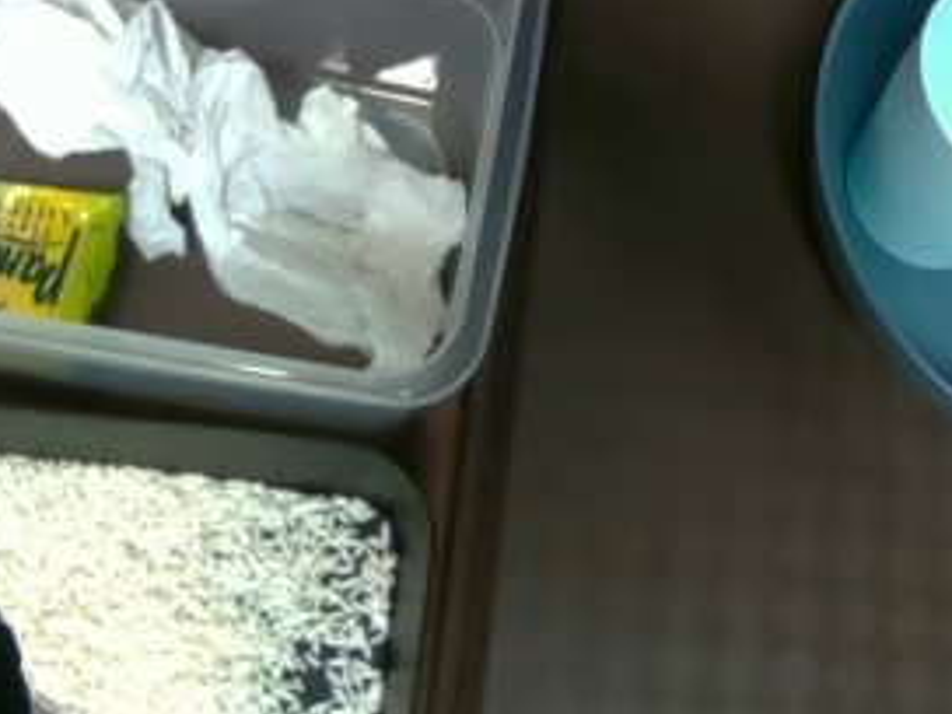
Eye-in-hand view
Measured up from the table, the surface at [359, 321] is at 17 millimeters.
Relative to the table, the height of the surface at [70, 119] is 17 millimeters.
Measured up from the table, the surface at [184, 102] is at 42 millimeters.
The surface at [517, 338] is 0 millimeters above the table.
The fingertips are 242 millimeters off the table.
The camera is 342 millimeters above the table.
